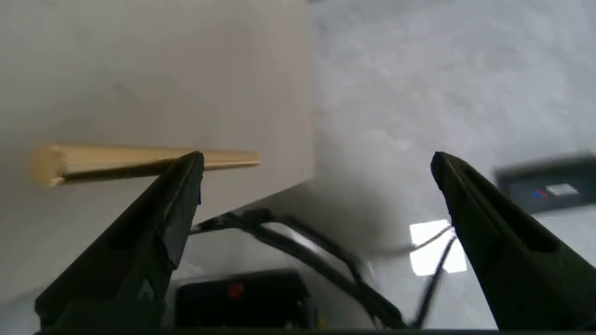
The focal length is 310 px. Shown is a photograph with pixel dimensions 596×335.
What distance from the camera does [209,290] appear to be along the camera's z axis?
58.9cm

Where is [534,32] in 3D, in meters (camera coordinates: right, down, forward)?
(0.532, -0.298, 0.673)

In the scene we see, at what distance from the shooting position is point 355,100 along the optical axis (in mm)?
764

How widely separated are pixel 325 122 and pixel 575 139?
54.8 cm

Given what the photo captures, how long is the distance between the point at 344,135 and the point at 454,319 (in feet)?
1.725

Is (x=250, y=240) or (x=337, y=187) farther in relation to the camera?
(x=337, y=187)

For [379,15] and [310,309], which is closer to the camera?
[310,309]

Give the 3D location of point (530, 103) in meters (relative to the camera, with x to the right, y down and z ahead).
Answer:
(0.527, -0.139, 0.677)

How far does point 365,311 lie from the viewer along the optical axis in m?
0.537

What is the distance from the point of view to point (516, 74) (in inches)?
26.92

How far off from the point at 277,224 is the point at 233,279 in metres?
0.140

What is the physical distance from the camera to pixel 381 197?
75.6cm

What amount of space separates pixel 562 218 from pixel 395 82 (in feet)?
1.566

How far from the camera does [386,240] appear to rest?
758 mm

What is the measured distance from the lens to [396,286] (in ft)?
2.489

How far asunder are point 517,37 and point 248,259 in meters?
0.757

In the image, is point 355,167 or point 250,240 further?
point 355,167

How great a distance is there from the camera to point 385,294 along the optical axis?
30.20 inches

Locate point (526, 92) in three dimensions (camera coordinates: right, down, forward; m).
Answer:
(0.520, -0.165, 0.679)

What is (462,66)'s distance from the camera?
0.708 metres

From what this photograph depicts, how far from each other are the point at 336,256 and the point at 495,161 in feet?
1.467
